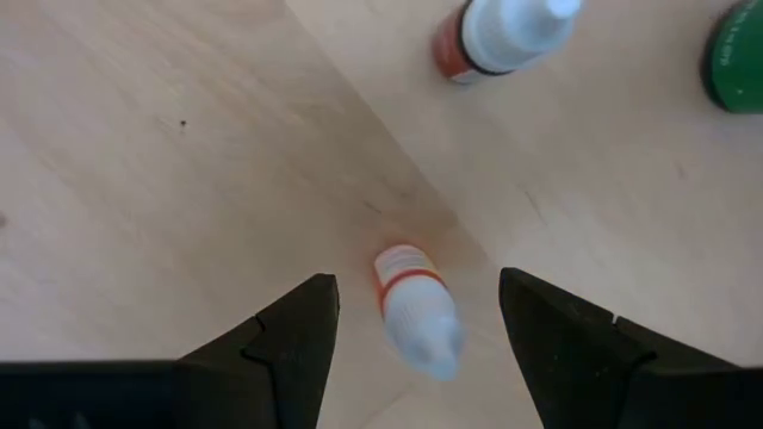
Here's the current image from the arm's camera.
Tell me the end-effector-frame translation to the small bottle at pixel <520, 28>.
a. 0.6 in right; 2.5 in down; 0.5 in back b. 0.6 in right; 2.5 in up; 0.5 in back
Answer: b
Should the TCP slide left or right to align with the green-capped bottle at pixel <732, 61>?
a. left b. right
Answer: b
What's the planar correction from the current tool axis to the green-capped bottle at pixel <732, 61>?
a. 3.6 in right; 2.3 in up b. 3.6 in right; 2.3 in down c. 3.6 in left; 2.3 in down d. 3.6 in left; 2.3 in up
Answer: a
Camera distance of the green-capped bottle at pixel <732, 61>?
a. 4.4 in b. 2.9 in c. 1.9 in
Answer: a
